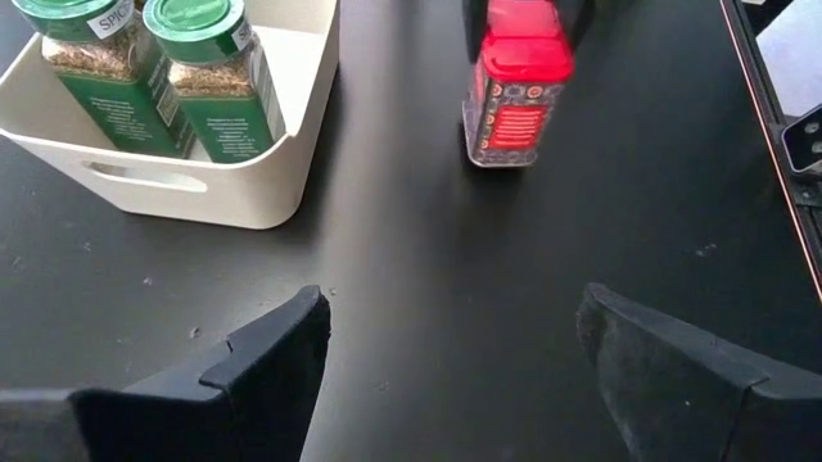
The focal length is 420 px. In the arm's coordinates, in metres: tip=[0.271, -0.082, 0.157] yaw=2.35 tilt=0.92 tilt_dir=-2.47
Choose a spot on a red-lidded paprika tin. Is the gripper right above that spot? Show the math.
Red-lidded paprika tin: at (515, 95)
Going straight down, the gripper lands at: (399, 409)
Error right in the picture ≈ 0.056 m
Error up in the picture ≈ 0.156 m
Picture right, in the arm's axes = (cos(yaw), sin(yaw)) = (cos(2.35), sin(2.35)) = (-0.703, 0.711)
Picture up, in the arm's axes = (-sin(yaw), cos(yaw)) = (-0.711, -0.703)
Move = error right × picture right + error up × picture up = 0.056 × (-0.703, 0.711) + 0.156 × (-0.711, -0.703) = (-0.150, -0.070) m
Target = tip + move = (0.271, -0.082) + (-0.150, -0.070) = (0.121, -0.152) m
Distance to move = √((-0.150)² + (-0.070)²) = 0.166 m
Lined up (within 0.02 m)? 0.166 ≥ 0.02, so no
